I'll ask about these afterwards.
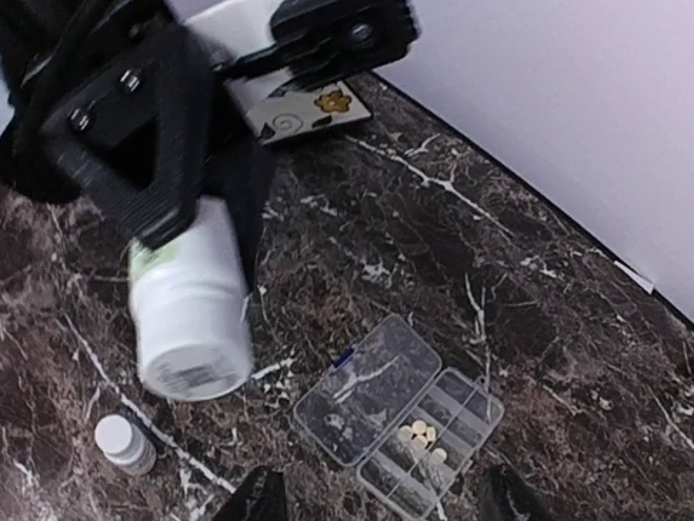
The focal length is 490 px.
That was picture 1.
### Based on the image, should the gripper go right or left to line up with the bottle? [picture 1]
Left

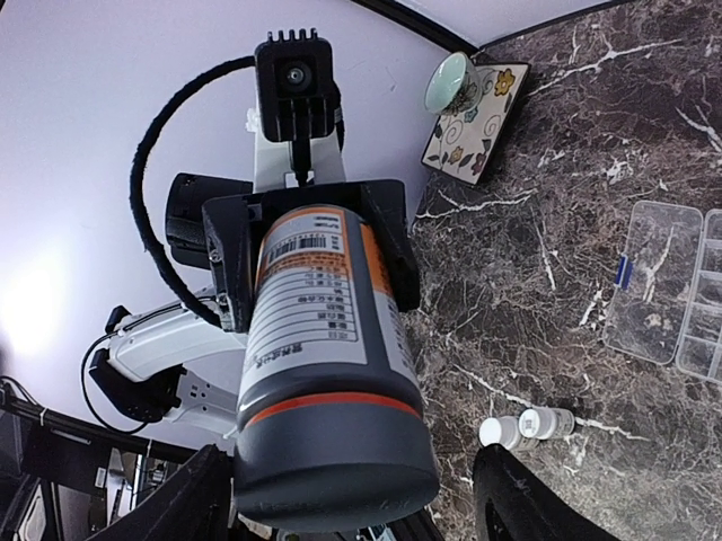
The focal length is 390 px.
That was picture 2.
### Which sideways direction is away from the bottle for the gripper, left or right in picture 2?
Left

